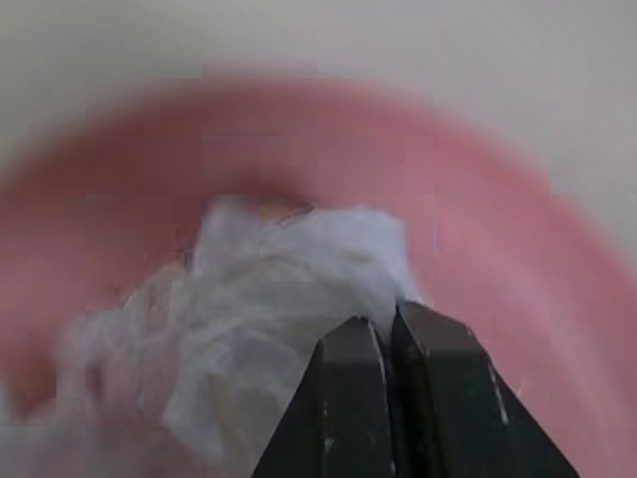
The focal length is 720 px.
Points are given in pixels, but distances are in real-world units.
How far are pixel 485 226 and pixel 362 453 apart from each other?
12.8 centimetres

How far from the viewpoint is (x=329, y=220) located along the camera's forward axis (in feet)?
0.381

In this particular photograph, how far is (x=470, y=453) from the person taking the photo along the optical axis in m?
0.064

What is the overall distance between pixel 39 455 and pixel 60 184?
59 mm

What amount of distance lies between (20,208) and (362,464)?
0.366 ft

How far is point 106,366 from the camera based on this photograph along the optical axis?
12.4 centimetres

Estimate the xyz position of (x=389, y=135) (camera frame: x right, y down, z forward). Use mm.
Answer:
(18, -27, 189)

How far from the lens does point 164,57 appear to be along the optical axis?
0.619 ft

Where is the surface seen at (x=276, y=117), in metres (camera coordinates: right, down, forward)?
(-0.010, -0.030, 0.182)

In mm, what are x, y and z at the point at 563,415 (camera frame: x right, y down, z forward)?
(61, 44, 176)

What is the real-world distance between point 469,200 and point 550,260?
28 millimetres

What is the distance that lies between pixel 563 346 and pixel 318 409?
123 millimetres

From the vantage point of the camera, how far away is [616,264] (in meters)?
0.204

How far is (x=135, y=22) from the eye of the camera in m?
0.191

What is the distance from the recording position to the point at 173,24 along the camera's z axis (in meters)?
0.195

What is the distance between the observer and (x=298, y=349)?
0.099 metres

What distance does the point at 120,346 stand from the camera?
0.128 metres
